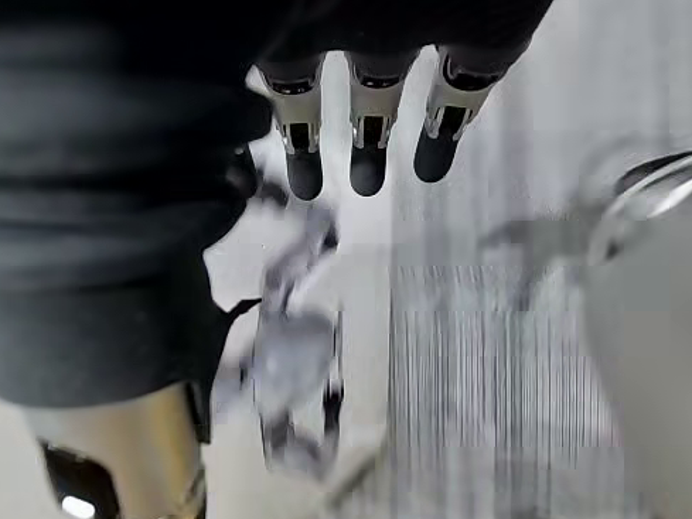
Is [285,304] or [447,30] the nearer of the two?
[447,30]

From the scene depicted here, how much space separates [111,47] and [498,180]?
0.53 meters

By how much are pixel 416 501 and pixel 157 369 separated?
0.68 meters

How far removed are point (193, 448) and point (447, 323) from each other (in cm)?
52.9

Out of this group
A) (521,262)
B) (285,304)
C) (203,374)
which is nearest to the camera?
(203,374)

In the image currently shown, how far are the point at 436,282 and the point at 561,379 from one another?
0.617 feet

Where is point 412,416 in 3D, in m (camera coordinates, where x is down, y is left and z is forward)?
(0.230, -0.096, 0.620)

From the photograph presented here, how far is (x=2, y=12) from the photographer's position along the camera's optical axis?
0.123ft

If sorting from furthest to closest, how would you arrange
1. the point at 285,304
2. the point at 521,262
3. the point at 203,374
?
the point at 521,262 > the point at 285,304 > the point at 203,374

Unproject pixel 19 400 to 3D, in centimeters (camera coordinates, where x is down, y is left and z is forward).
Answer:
(2.0, 4.7, 5.9)

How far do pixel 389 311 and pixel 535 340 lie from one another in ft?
0.64

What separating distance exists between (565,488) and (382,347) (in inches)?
10.90

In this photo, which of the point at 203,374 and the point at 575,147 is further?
the point at 575,147

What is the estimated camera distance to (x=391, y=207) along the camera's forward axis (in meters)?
0.60

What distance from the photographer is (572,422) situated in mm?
507

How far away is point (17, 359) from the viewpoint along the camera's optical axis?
0.06 m

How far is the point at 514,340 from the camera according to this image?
0.53 meters

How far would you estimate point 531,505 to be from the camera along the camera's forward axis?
54.2cm

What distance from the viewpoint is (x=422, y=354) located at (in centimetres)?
60.2

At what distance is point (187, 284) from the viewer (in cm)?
6.5

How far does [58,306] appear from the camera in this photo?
0.06 metres

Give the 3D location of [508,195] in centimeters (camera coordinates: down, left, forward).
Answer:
(-7.8, -19.7, 51.9)

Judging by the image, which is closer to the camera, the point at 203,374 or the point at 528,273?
the point at 203,374
